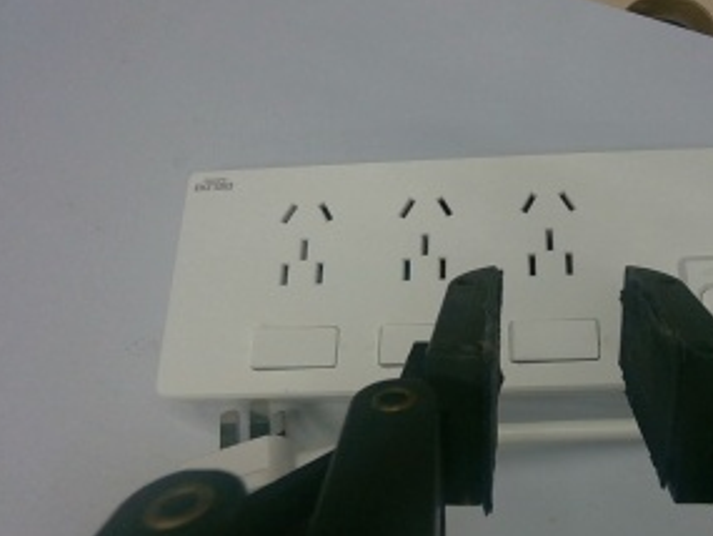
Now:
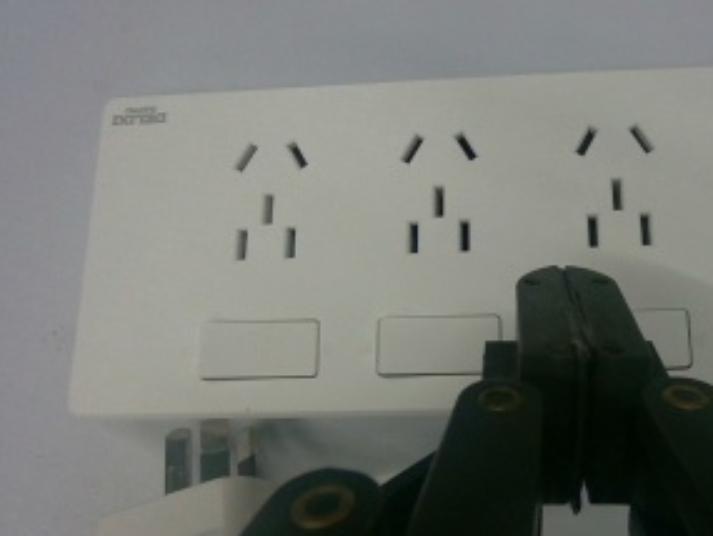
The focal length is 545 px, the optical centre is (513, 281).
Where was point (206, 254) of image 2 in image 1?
[259, 281]
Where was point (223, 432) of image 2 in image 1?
[264, 412]
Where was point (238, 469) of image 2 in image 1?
[277, 433]
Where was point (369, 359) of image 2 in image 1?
[373, 354]
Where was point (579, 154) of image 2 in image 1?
[523, 211]
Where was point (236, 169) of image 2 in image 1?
[282, 222]
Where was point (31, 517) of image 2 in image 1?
[113, 482]
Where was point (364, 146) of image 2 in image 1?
[373, 206]
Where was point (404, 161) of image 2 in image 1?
[400, 216]
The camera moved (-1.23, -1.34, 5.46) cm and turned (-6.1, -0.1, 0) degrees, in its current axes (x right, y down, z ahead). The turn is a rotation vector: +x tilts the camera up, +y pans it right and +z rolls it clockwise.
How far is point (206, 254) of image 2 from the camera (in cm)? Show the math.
Same point in image 1: (259, 281)
Lens distortion: small
Corrected for the turn = (259, 281) rotated by (6.1, 0.1, 0) degrees = (259, 223)
Shift in x = 259 − 206 = 53 px
Pixels from centre = 259 − 513 = -254 px
Depth = (focal length × move right − pixels from centre × move ahead) / shift = (545 × (-1.23) − (-254) × 5.46) / 53 = (-670.35 − (-1386.84)) / 53 = 716.49 / 53 = 13.5 cm
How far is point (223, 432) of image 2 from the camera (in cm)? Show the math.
Same point in image 1: (264, 412)
Lens distortion: small
Corrected for the turn = (264, 412) rotated by (6.1, 0.1, 0) degrees = (270, 352)
Shift in y = 352 − 432 = -80 px
Pixels from centre = 352 − 281 = 71 px
Depth = (focal length × move down − pixels from centre × move ahead) / shift = (545 × (-1.34) − 71 × 5.46) / (-80) = (-730.3 − 387.66) / (-80) = -1117.96 / (-80) = 14.0 cm
